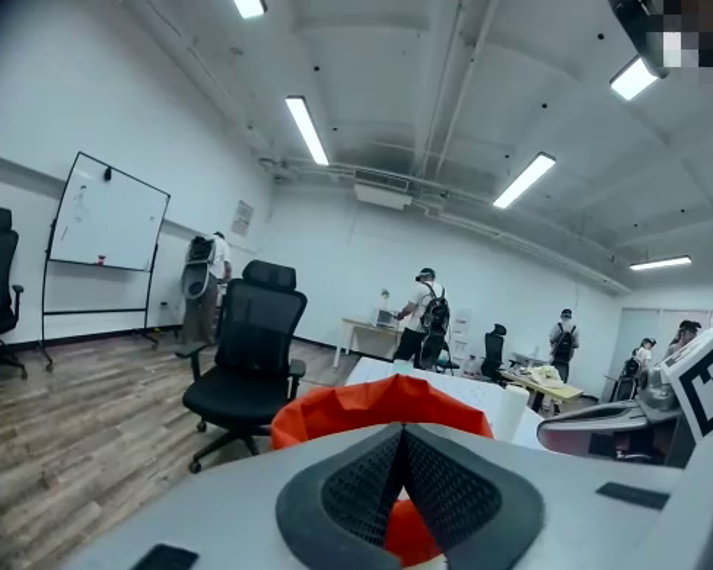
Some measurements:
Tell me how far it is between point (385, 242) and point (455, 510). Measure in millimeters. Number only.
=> 4171
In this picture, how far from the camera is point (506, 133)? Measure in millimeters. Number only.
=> 2260
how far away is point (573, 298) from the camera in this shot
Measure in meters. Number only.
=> 3.31
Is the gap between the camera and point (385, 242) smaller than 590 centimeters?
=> yes
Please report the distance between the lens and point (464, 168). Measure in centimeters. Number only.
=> 326
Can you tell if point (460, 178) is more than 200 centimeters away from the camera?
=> yes
